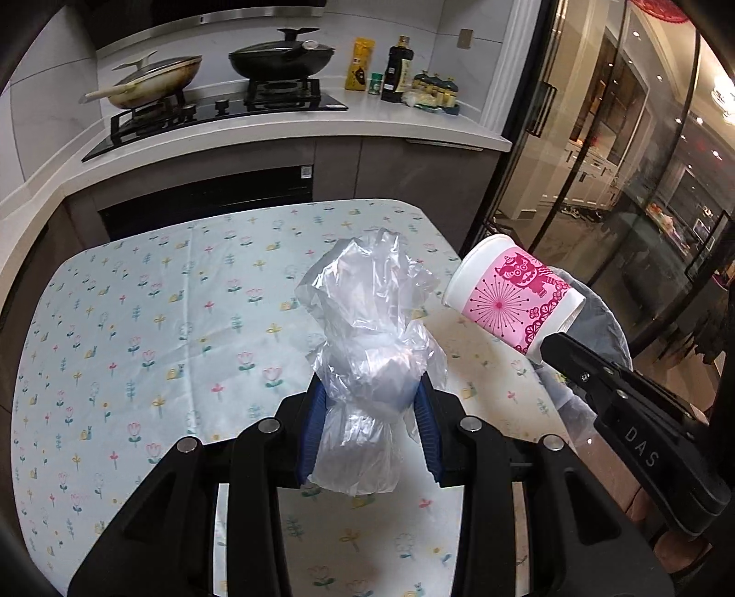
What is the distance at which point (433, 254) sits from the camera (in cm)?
36.5

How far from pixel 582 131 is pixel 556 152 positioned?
69.1 centimetres

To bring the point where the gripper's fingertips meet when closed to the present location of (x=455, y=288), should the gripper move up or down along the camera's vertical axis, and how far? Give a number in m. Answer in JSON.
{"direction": "up", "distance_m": 0.041}

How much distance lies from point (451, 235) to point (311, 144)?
2.134ft

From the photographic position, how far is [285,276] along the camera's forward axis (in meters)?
0.30

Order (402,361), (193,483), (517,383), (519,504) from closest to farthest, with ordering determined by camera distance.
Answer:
(193,483), (402,361), (519,504), (517,383)

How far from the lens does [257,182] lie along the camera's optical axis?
23.73 inches

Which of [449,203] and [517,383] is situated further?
[449,203]

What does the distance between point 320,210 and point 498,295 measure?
30.1 cm

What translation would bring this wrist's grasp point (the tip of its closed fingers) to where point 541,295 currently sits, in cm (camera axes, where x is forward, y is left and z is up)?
(2.3, -10.9, 3.6)

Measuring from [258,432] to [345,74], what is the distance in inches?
48.86

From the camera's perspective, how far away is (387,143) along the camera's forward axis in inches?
25.62

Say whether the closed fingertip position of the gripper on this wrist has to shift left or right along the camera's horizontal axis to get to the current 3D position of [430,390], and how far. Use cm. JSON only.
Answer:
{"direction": "right", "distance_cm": 2.2}

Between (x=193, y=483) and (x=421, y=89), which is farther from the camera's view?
(x=421, y=89)

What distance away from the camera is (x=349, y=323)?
0.322 ft

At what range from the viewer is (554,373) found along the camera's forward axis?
0.827ft

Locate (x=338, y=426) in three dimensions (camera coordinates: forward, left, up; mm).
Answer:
(94, 11, -46)

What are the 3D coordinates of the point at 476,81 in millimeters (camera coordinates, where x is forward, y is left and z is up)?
(752, -395, 795)

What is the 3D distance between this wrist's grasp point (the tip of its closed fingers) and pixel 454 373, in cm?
15.2

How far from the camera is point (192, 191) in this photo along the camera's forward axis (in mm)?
540

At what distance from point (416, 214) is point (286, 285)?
0.792ft

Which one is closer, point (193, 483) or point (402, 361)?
point (193, 483)

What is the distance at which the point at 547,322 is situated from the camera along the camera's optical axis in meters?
0.15

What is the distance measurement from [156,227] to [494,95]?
1.10 meters

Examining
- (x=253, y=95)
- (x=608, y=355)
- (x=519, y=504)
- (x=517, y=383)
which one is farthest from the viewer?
(x=253, y=95)

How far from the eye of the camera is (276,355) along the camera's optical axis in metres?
0.24

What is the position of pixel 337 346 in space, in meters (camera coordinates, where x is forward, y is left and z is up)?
(0.096, 0.011, -0.017)
